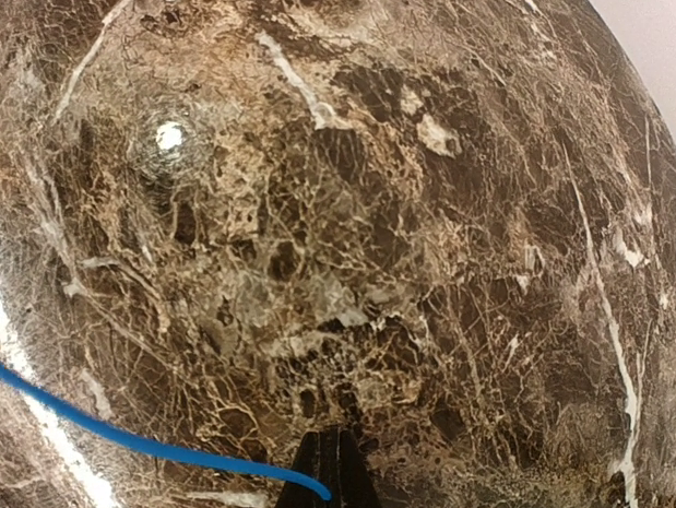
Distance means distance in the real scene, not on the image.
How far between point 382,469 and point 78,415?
92 millimetres

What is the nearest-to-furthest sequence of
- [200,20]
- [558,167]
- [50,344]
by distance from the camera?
[50,344] < [200,20] < [558,167]

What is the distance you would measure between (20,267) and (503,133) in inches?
6.62

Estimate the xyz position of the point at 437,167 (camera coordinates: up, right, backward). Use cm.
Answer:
(2.8, 3.2, -11.5)

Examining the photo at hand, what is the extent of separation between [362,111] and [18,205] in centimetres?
11.4

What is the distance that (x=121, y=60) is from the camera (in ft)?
0.322

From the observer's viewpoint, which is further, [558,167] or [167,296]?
[558,167]

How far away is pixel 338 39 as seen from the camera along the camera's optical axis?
114mm

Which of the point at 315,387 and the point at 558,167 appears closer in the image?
the point at 315,387

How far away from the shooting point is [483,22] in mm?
131

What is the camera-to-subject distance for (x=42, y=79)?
0.091m

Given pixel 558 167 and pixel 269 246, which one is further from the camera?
pixel 558 167

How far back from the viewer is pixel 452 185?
0.116 m

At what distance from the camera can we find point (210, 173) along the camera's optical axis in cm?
10.0

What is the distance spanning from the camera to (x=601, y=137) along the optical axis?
13.7 centimetres

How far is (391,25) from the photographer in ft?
0.394

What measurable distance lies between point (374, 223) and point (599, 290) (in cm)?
9.9

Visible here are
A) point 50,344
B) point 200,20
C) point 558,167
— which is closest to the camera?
point 50,344

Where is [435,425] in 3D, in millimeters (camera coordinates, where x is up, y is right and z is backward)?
(-53, 30, -104)

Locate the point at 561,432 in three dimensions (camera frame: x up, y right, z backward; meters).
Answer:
(-0.067, 0.086, -0.114)

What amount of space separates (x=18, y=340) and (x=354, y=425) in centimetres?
10.5

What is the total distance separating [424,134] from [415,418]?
0.292 feet

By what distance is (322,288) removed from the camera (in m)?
0.103
